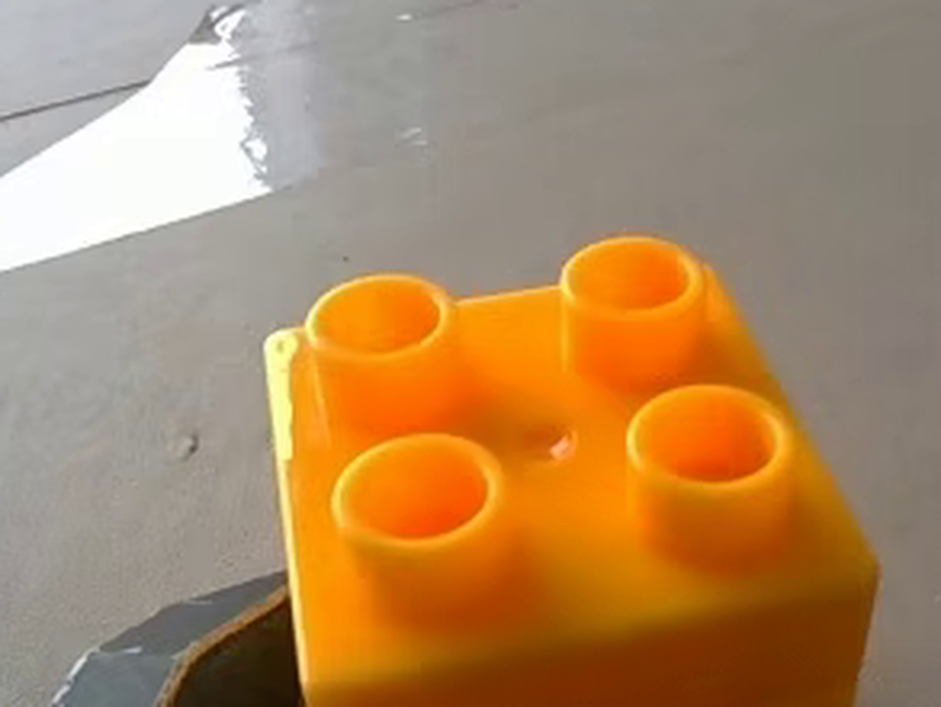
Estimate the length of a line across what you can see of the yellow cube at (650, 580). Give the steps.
Physical span ≈ 3.4 cm
Edges: (301, 670), (858, 527)
Span in pixels = √((858 − 301)² + (670 − 527)²) = 575 px
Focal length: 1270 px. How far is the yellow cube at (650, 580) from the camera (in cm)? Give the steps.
Distance = focal length × physical span ÷ span in pixels = 1270 × 3.4 ÷ 575 = 7.5 cm
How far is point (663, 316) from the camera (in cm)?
8.5
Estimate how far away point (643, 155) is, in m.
0.179
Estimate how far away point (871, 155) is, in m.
0.175
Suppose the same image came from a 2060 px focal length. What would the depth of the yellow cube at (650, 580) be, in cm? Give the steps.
Distance = focal length × physical span ÷ span in pixels = 2060 × 3.4 ÷ 575 = 12.2 cm
